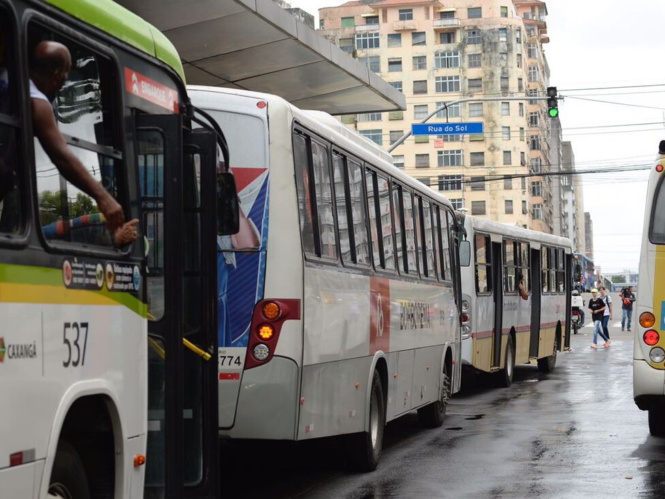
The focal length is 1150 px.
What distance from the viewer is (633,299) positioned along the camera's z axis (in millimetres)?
47765

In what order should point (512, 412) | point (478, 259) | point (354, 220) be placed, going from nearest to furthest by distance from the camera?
point (354, 220) < point (512, 412) < point (478, 259)

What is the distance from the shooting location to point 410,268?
42.2 ft

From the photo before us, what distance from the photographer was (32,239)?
15.2ft

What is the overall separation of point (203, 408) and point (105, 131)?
188 centimetres

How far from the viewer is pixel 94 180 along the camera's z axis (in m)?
5.34

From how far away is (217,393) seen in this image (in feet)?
22.1

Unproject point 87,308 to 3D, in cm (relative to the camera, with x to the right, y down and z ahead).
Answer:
(-110, 26, 513)

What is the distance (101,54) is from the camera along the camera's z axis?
5523 mm

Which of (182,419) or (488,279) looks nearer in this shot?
(182,419)

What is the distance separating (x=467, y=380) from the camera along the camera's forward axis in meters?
23.1

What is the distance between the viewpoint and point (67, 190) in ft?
16.6

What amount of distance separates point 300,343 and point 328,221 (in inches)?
57.7

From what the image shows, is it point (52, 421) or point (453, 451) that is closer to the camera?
point (52, 421)

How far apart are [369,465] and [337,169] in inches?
108

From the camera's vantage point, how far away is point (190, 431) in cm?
662

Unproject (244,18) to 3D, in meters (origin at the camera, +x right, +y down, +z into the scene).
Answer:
(-1.41, -3.70, 18.38)

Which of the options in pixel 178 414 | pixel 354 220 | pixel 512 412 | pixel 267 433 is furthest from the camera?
pixel 512 412

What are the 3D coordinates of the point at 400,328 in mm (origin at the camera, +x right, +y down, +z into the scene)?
(712, 826, 12016)

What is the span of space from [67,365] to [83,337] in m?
0.21

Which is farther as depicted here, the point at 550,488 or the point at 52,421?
the point at 550,488

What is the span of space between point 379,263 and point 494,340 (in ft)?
32.1

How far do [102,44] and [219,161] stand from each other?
2332 mm
